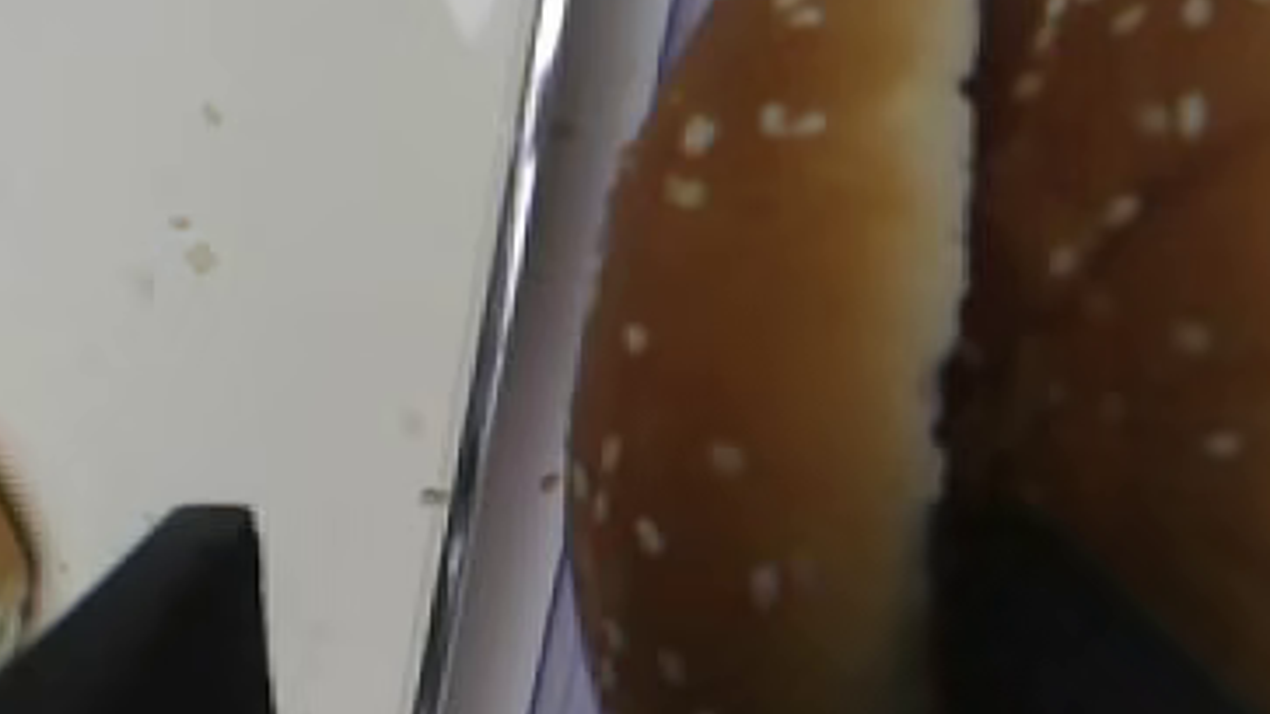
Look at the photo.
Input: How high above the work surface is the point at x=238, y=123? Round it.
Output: 0 centimetres
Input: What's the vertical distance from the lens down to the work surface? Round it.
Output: 19 centimetres
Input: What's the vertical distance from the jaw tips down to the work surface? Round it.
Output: 9 centimetres
